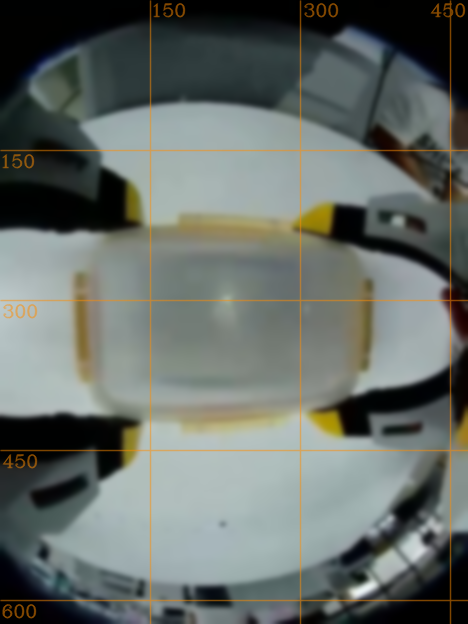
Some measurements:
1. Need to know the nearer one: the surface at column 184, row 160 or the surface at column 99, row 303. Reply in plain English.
Should be the surface at column 99, row 303.
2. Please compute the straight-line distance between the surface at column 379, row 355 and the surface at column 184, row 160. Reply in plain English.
Best guess: 314 mm.
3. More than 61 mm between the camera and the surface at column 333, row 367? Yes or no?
Yes
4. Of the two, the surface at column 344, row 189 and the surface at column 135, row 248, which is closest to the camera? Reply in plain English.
The surface at column 135, row 248 is closest.
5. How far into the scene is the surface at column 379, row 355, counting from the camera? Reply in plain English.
I'd say 204 mm.
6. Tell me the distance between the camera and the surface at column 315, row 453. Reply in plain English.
199 mm.
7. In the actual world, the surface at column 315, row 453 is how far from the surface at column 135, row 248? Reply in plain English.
I get 276 mm.
